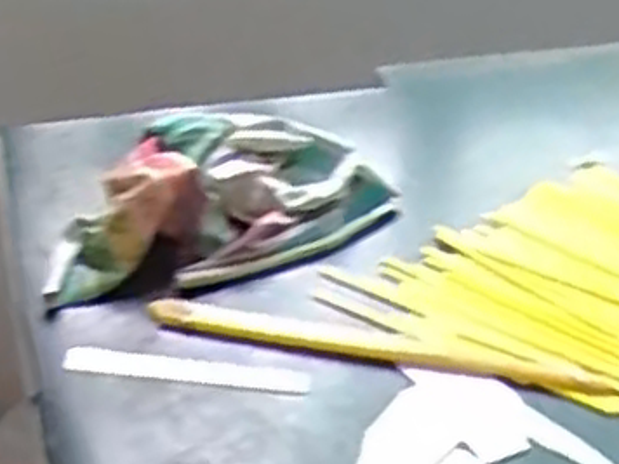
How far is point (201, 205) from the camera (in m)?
0.551
